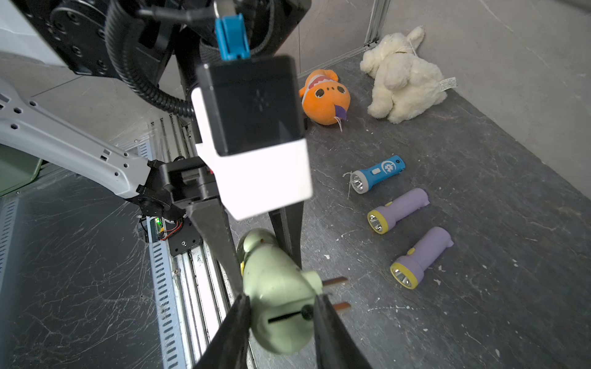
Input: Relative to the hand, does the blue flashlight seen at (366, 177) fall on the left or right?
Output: right
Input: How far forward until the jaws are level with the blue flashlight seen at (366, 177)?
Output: 33.2 centimeters
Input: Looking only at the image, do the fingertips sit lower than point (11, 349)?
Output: no
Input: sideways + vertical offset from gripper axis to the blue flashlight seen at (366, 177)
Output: right by 16.7 centimeters and down by 9.2 centimeters
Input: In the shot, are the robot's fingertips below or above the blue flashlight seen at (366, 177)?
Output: below
